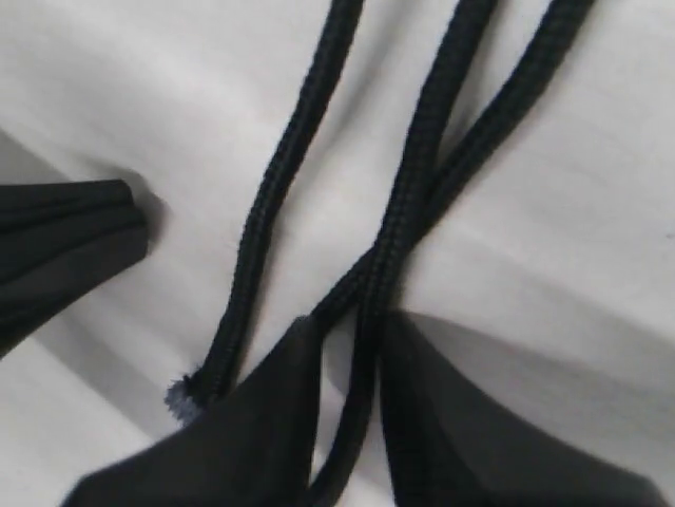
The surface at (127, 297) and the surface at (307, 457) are 91 millimetres apart.
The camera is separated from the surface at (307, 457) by 83 millimetres.
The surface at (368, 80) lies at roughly 105 millimetres from the camera.
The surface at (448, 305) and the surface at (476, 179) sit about 28 millimetres from each other.
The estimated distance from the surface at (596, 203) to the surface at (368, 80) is 49 millimetres.
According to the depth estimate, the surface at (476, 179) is 101 millimetres from the camera.
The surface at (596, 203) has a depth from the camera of 93 millimetres.
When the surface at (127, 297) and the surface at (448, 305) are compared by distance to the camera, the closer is the surface at (448, 305).
